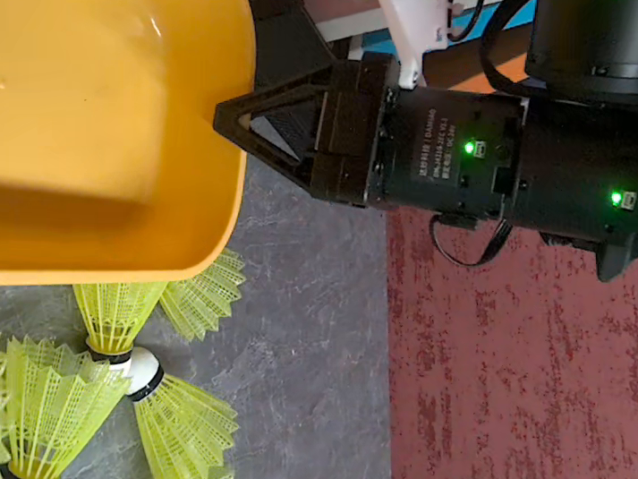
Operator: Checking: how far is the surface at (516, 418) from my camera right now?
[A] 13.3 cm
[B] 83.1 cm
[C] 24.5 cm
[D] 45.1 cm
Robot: B
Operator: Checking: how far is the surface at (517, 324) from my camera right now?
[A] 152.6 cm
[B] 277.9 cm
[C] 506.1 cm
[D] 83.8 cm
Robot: D
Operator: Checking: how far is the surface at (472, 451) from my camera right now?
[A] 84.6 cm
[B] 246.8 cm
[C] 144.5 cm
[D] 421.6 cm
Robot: A
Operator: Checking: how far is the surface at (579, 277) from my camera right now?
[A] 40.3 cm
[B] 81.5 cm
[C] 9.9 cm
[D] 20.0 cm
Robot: B
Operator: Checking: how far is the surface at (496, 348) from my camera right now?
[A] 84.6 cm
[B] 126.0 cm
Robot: A
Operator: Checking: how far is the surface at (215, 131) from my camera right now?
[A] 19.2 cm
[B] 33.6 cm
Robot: B
